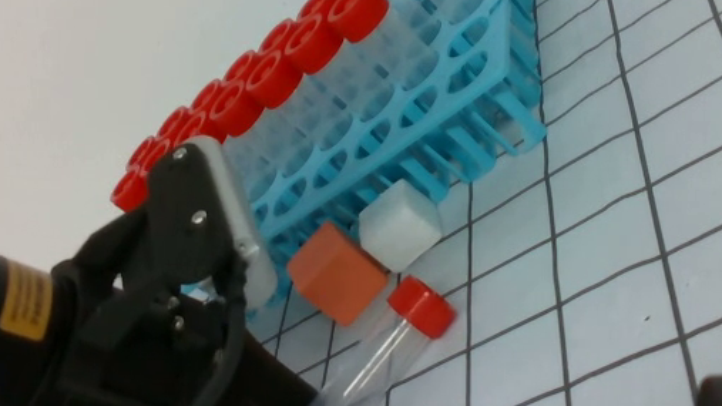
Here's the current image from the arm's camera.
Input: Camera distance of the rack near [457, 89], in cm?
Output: 43.8 centimeters
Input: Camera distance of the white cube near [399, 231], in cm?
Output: 44.0 centimeters
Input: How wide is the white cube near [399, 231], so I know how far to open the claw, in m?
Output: 0.043 meters
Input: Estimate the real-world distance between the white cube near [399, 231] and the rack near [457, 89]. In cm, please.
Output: 7.9 centimeters
